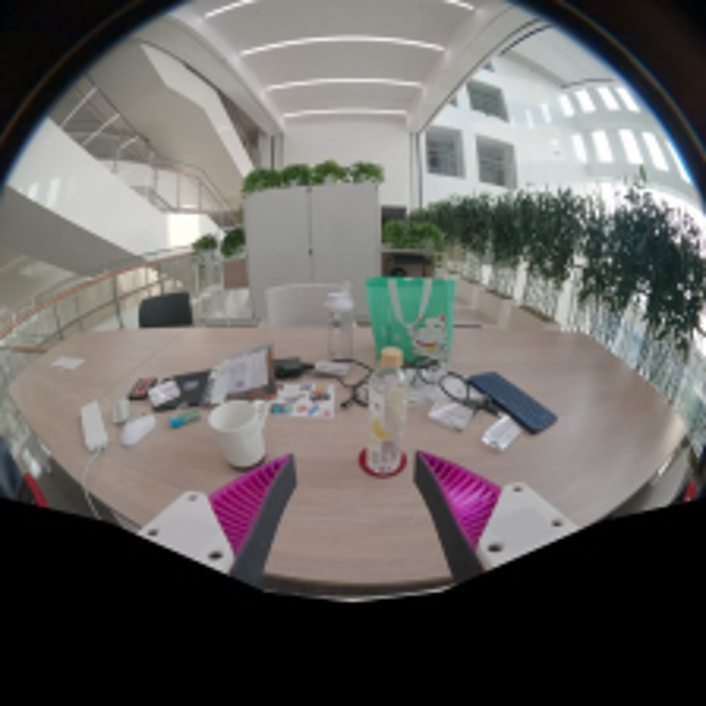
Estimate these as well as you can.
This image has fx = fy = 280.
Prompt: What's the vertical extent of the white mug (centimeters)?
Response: 10.3 cm

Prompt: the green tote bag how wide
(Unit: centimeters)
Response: 23.7 cm

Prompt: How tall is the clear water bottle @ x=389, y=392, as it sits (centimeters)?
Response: 21.4 cm

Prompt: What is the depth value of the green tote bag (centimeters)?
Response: 78.1 cm

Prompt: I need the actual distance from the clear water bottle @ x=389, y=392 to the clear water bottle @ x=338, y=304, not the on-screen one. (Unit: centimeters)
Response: 45.0 cm

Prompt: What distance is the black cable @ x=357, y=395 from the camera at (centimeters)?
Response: 67.7 cm

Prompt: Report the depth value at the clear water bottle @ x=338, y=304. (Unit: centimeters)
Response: 77.9 cm

